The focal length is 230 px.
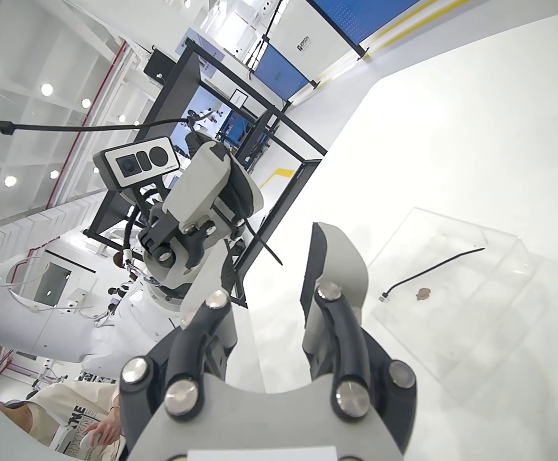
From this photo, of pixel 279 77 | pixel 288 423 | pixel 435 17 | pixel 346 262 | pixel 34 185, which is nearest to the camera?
pixel 288 423

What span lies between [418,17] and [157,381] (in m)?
2.899

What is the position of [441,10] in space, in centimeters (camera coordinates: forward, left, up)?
(164.0, -128.2, 172.2)

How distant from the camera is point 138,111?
4.476 metres

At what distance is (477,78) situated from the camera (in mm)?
284

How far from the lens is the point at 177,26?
3233 millimetres

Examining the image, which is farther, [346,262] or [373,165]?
[373,165]

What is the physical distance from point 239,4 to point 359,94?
380.6 centimetres

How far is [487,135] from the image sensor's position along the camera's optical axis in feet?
0.776

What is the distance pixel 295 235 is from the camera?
1.593ft

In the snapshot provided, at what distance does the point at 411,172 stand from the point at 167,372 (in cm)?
33.8

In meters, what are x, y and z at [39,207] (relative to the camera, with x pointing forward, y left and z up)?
(3.545, 3.912, 0.353)

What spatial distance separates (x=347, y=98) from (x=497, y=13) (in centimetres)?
135.7

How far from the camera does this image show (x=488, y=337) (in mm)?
158

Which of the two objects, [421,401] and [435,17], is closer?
[421,401]

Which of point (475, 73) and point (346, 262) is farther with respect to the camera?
point (475, 73)

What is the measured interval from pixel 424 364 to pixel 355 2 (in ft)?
10.357

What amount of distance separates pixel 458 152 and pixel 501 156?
0.158ft

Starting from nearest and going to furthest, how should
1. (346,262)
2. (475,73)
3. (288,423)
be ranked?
(288,423) < (346,262) < (475,73)

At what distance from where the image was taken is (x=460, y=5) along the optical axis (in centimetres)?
149.8

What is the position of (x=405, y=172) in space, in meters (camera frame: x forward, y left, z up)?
(0.313, -0.174, 0.075)

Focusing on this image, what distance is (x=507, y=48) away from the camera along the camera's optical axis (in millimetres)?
260

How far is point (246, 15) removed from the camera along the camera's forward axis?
4149 millimetres
